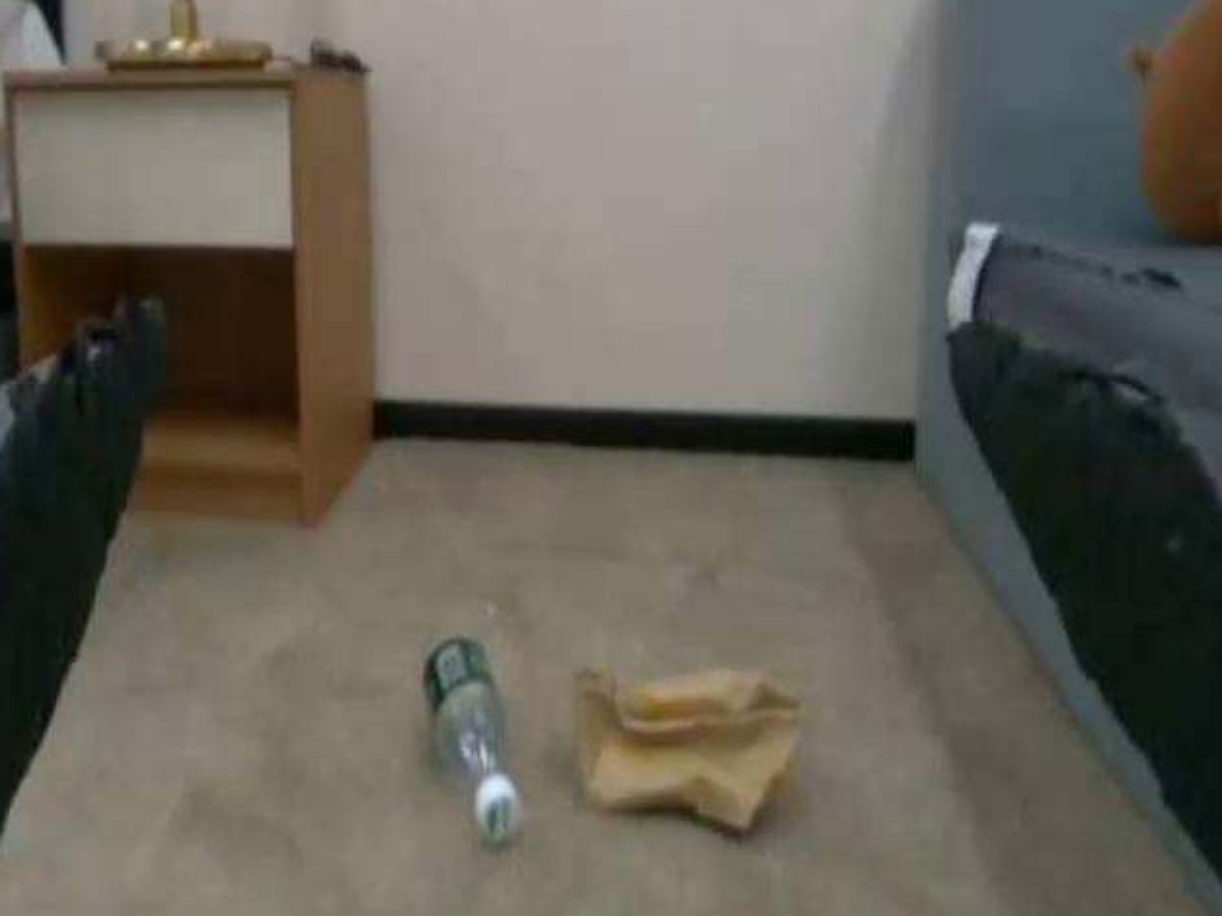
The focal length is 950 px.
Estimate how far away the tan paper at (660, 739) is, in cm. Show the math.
True span ~ 17.0 cm
Edge pixels: (578, 728), (792, 758)
Span in pixels = sqrt((792 - 578)**2 + (758 - 728)**2) = 216 px
Distance = focal length * true span / span in pixels = 950 * 17.0 / 216 = 74.8 cm
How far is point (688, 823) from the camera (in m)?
0.74
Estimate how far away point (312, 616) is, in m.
1.04
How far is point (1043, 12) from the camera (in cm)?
117.3
